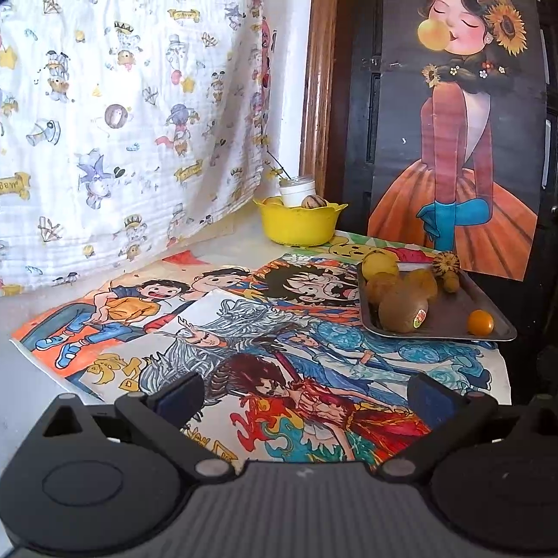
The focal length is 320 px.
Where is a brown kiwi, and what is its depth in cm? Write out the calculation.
Pixel: (404, 307)
Edge pixels: (387, 330), (417, 291)
Span in the image = √((417 − 387)² + (330 − 291)²) = 49 px
Physical span ≈ 5.6 cm
Distance from the camera = focal length × physical span / span in the image = 320 × 5.6 / 49 = 36.6 cm
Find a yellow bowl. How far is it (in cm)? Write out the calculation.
Pixel: (287, 225)
Edge pixels: (261, 218), (335, 226)
Span in the image = √((335 − 261)² + (226 − 218)²) = 74 px
Physical span ≈ 16.9 cm
Distance from the camera = focal length × physical span / span in the image = 320 × 16.9 / 74 = 73.1 cm
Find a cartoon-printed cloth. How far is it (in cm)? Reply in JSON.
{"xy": [110, 122], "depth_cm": 29.9}
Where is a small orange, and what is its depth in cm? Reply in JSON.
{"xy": [480, 322], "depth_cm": 34.7}
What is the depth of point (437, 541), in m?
0.037
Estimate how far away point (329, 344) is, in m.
0.333
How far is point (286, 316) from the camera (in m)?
0.390
